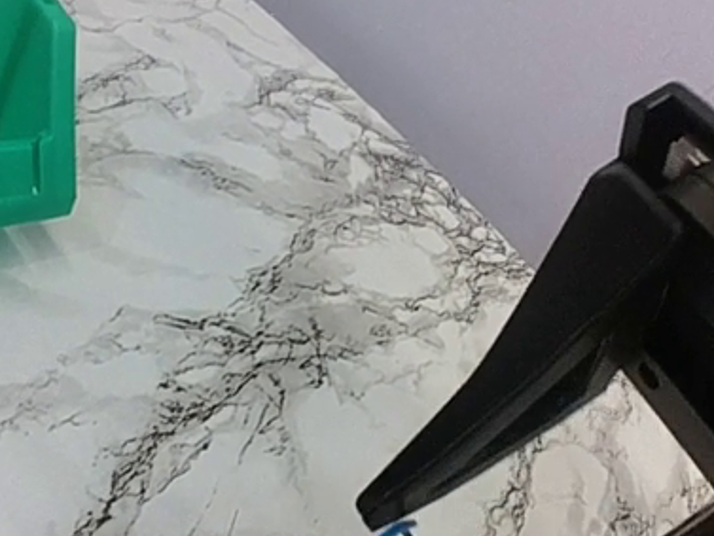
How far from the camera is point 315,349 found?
27.6cm

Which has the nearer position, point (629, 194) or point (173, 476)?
point (629, 194)

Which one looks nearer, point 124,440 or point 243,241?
point 124,440

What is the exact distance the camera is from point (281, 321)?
276 mm

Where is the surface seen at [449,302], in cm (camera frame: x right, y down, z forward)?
(5.4, 2.0, 36.8)

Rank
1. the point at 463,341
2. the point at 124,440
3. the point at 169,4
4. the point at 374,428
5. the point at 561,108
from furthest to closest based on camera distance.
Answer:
1. the point at 561,108
2. the point at 169,4
3. the point at 463,341
4. the point at 374,428
5. the point at 124,440

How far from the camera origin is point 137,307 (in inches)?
9.20

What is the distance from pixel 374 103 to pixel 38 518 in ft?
1.50

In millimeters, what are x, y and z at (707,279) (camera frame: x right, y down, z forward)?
(63, 1, 104)

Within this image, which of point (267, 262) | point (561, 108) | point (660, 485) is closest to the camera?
point (267, 262)

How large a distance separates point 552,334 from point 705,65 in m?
0.41

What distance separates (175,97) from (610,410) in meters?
0.34

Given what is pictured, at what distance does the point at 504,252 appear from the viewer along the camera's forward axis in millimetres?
457

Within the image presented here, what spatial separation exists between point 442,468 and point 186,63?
33.7 cm

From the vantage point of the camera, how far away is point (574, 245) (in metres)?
0.11

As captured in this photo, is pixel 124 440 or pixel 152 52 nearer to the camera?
pixel 124 440

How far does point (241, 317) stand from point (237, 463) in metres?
0.07

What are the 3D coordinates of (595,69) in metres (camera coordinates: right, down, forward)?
(0.183, -0.154, 0.454)

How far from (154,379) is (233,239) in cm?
9.5

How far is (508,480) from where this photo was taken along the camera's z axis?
292 mm

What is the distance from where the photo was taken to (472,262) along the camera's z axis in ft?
1.36

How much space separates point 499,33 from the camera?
48.2 cm

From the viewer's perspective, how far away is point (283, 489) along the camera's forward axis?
0.714ft
